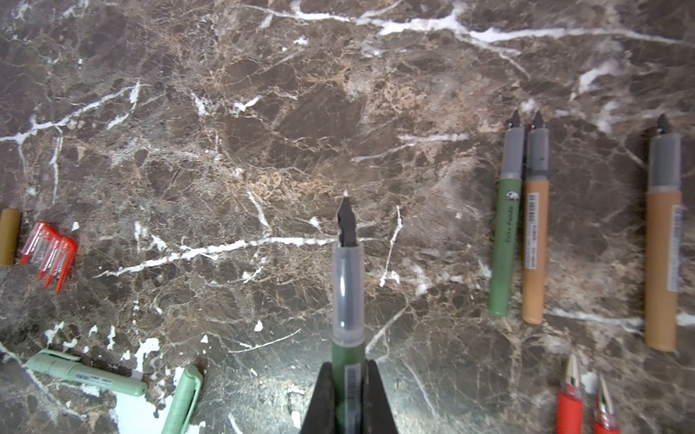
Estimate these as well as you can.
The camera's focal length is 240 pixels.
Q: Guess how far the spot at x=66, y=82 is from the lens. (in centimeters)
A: 27.5 cm
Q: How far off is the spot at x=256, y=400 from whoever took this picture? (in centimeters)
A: 18.9 cm
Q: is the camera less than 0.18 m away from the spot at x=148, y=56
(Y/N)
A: N
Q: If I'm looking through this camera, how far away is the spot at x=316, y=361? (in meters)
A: 0.181 m
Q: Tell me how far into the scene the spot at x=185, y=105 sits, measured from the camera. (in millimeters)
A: 231 mm
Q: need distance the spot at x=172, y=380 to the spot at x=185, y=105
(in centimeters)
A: 23.2 cm
